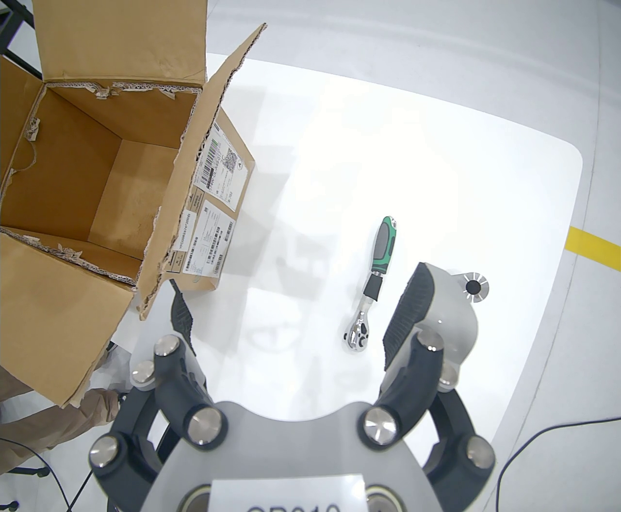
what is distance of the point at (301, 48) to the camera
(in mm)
roughly 1151mm
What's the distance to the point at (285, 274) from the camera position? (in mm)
roughly 378mm
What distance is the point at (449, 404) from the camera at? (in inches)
roughly 3.1in
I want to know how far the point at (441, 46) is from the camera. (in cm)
roughly 105.7cm
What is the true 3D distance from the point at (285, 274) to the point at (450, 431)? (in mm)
roughly 318mm
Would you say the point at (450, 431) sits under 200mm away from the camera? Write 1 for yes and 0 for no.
1
